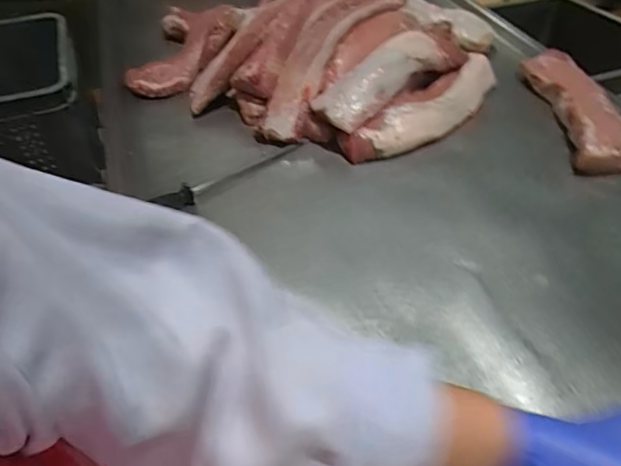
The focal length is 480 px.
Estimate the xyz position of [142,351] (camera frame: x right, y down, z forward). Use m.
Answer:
(-0.093, 0.066, 0.267)

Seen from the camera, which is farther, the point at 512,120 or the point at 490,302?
the point at 512,120

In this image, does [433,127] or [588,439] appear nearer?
[588,439]

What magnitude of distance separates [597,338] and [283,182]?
0.607 metres

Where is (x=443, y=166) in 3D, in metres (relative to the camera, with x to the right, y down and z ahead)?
(0.279, -0.140, 0.988)

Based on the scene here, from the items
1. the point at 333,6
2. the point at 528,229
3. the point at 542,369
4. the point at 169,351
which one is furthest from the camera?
the point at 333,6

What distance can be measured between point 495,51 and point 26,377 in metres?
1.377

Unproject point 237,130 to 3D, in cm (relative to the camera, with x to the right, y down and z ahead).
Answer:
(-16.5, -23.4, 108.0)

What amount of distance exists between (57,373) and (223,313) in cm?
10.5

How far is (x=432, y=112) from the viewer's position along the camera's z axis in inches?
39.36

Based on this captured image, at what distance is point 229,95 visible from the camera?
111.3cm

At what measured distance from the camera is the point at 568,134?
102.5 centimetres

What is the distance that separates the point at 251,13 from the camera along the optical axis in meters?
1.159

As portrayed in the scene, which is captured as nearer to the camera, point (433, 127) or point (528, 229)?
point (528, 229)

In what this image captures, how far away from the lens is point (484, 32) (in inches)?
52.68

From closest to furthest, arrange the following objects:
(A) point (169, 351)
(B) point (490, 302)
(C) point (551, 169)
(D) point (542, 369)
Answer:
(A) point (169, 351)
(D) point (542, 369)
(B) point (490, 302)
(C) point (551, 169)

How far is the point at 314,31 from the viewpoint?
1077 millimetres

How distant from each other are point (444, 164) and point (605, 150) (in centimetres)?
30.9

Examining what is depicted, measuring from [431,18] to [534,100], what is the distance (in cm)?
39.2

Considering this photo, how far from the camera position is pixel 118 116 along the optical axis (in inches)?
46.22

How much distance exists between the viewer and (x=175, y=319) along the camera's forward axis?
30.1 cm

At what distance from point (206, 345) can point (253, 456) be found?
8.4 cm

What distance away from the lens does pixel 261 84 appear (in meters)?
1.058
